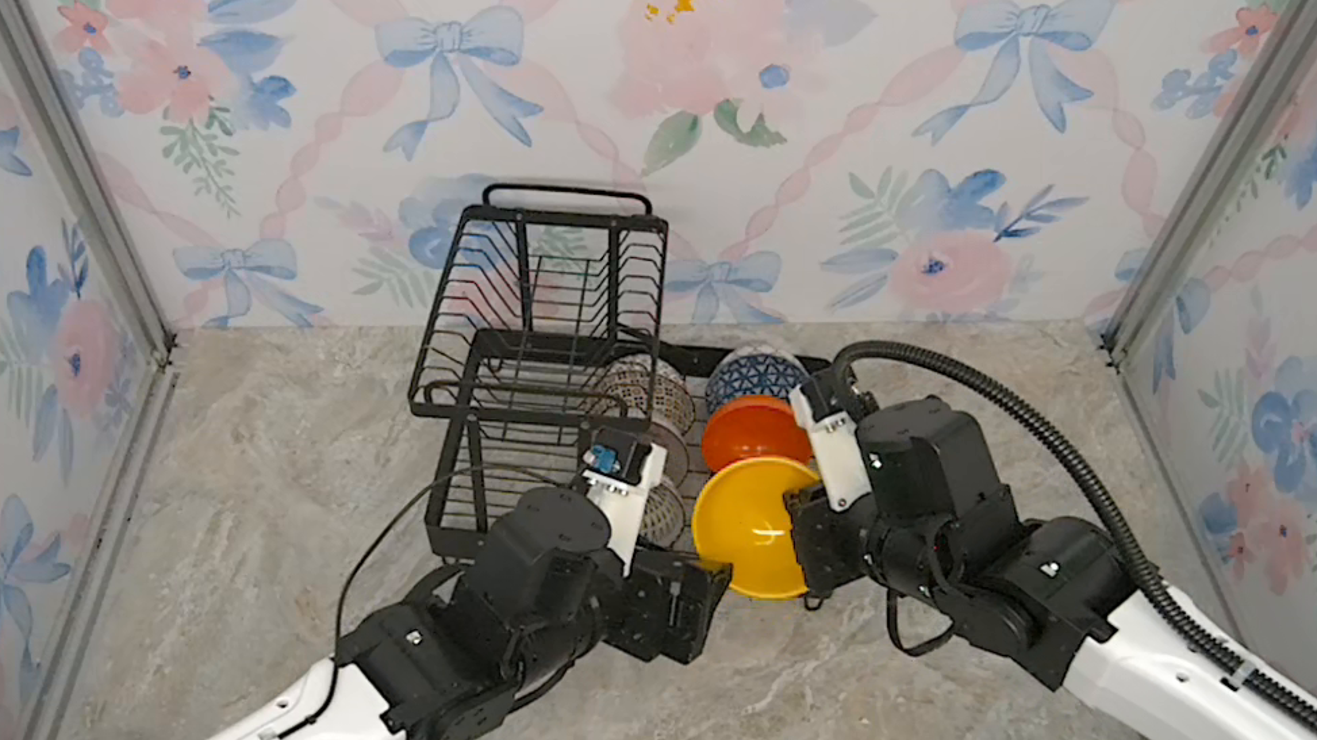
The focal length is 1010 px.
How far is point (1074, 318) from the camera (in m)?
1.26
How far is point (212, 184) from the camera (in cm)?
109.9
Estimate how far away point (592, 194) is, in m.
0.98
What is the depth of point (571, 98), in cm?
103.1
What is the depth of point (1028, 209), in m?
1.14
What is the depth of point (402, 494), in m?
1.08
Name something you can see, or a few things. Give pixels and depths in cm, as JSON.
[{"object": "brown checker pattern bowl", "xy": [660, 392], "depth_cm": 111.3}]
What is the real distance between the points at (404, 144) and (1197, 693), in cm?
87.4
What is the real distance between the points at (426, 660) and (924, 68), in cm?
79.7
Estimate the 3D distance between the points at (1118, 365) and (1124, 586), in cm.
85.9
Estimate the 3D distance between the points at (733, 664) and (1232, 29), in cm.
77.7
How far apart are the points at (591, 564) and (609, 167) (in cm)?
64.2
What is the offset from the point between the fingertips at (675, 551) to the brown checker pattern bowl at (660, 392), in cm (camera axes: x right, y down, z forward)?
1.6, -13.5, 35.7
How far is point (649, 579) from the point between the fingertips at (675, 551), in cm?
11.1
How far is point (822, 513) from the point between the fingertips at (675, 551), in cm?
12.2
